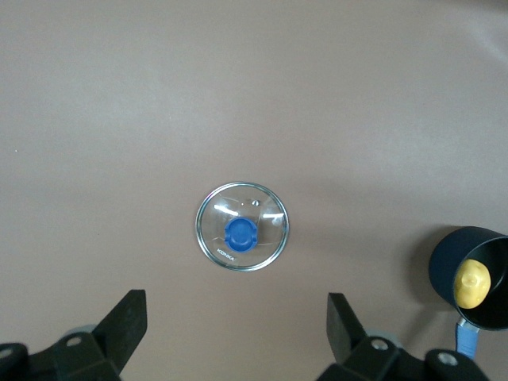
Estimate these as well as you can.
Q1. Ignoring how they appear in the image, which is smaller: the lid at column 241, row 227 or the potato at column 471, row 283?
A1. The potato

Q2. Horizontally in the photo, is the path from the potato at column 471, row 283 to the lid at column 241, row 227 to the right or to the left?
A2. Left

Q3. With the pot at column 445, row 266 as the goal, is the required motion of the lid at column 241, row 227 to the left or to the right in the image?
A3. Right

